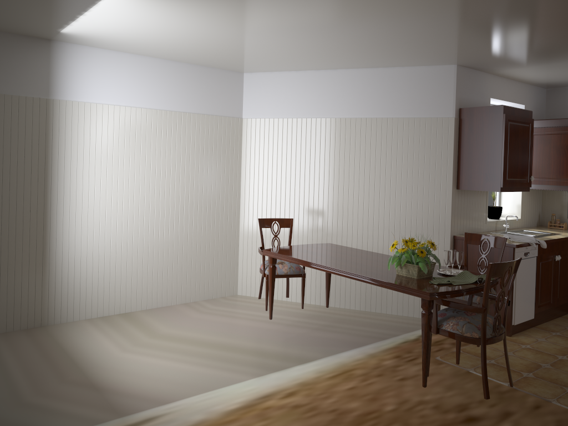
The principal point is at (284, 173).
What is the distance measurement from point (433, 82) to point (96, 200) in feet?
11.0

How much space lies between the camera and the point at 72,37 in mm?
4078

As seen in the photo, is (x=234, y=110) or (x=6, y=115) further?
(x=234, y=110)

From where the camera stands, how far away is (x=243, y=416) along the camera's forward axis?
2795mm

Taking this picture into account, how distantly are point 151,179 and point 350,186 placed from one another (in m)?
1.98

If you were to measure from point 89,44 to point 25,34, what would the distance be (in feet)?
1.63

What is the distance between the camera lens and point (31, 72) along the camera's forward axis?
4100 mm

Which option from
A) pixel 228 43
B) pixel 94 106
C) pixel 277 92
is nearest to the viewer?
pixel 228 43

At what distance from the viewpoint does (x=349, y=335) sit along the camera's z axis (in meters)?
4.21

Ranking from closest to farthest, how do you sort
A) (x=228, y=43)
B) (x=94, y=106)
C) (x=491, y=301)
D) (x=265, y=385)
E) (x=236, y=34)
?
(x=265, y=385)
(x=491, y=301)
(x=236, y=34)
(x=228, y=43)
(x=94, y=106)

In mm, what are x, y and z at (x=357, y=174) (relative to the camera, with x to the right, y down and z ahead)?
(746, 7, 4975)

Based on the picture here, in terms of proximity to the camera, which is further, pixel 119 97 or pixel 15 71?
pixel 119 97

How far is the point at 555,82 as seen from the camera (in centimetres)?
540

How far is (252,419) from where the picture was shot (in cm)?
277

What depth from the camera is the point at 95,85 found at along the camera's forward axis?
442cm

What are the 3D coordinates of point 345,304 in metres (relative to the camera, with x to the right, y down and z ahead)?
(0.63, 1.34, 5.02)

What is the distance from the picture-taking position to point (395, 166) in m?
4.85

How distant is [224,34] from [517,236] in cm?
320

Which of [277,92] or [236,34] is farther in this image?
[277,92]

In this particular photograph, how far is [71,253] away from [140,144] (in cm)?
116

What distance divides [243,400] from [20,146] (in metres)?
2.73

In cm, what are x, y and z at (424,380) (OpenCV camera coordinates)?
(79, 116, 277)

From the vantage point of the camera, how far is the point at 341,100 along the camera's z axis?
5.04 metres
